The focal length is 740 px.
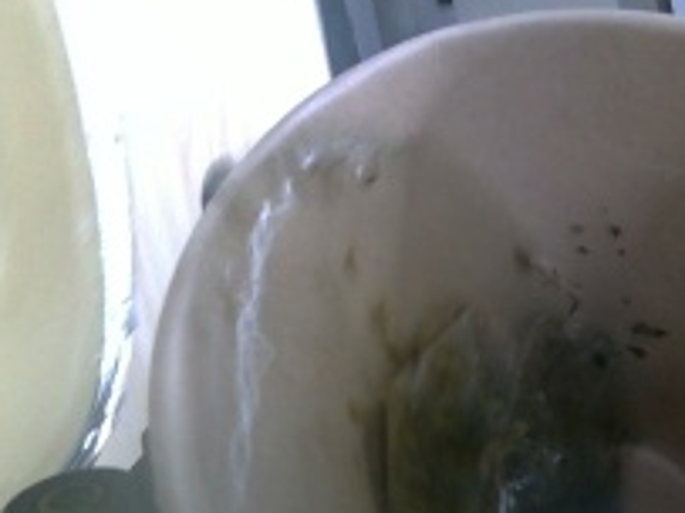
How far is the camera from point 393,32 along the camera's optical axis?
180.9 cm

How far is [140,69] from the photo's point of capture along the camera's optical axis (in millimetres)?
312

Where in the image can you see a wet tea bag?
(501, 487)

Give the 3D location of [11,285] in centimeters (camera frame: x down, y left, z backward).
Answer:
(0.5, 5.4, -13.5)

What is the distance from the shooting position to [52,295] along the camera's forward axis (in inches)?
5.15

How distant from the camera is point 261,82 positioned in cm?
36.8

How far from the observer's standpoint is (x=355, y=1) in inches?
67.20

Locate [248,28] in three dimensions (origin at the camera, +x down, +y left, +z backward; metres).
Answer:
(-0.108, 0.042, -0.370)

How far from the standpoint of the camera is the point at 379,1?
5.875ft

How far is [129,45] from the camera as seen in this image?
311mm

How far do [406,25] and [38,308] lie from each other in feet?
6.090

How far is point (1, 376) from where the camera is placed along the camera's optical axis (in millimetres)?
126
